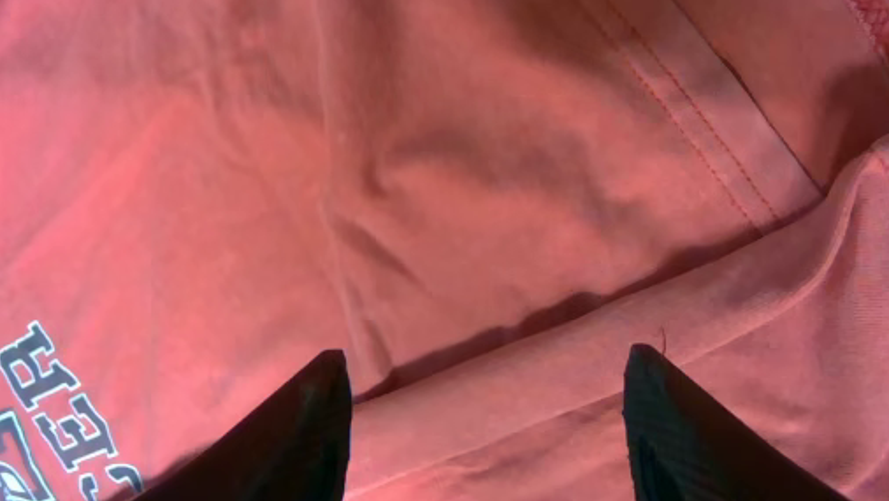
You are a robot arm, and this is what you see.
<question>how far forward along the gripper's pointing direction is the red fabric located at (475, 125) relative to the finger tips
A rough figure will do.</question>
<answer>97 millimeters</answer>
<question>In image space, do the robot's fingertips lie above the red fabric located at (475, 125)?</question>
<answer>no</answer>
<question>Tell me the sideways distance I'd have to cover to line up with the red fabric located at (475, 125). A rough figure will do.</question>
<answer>3 millimeters to the left</answer>
